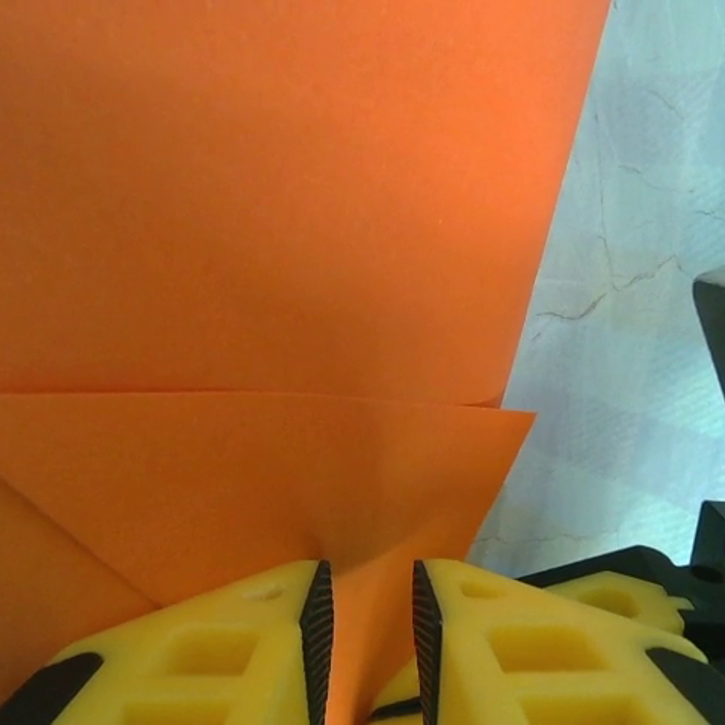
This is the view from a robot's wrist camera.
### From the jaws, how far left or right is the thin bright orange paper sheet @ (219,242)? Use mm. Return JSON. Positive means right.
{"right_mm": -17}

